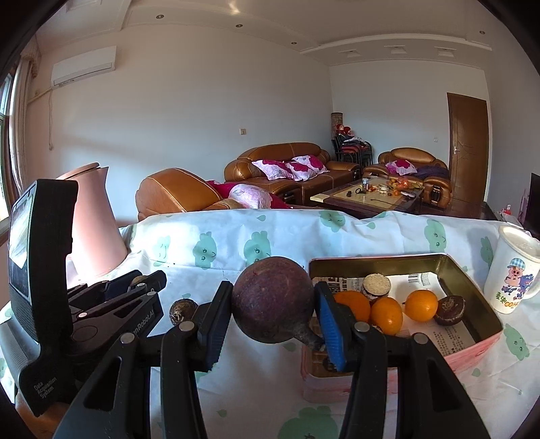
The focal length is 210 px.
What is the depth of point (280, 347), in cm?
18.0
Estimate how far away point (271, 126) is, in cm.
296.6
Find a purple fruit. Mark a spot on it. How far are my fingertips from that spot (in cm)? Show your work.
Where the fingertips would meet: pixel (274, 289), depth: about 12.9 cm
Purple fruit: pixel (272, 293), depth: about 9.7 cm
Forward = object depth - fingertip depth = 9.7 - 12.9 = -3.2 cm
Right of the fingertips: about -0.1 cm
Down from the fingertips: about -0.7 cm
Total distance = sqrt(forward^2 + right^2 + down^2) = sqrt((-3.2)^2 + (-0.1)^2 + (-0.7)^2) = 3.3 cm
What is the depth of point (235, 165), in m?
2.53
